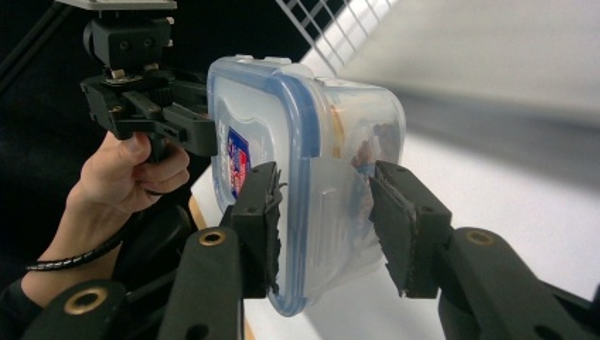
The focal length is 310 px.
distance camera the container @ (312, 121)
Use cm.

It's about 9.0 cm away.

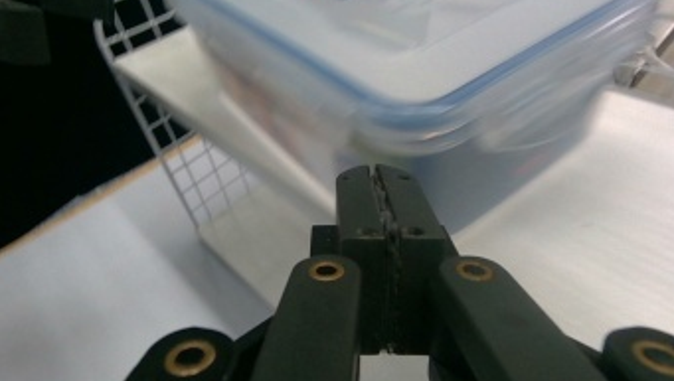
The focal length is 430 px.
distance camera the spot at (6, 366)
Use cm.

It's about 37.9 cm away.

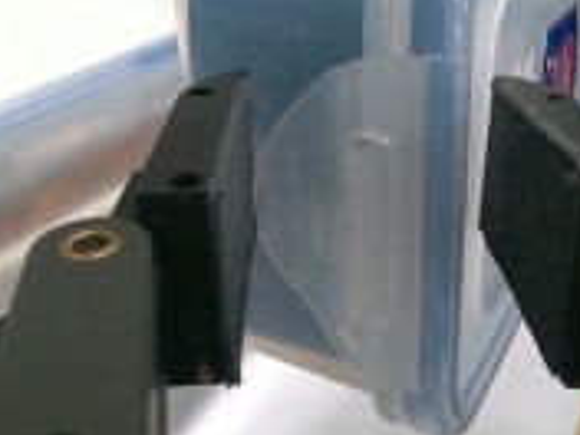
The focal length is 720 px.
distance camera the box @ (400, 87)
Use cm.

It's about 11.2 cm away.

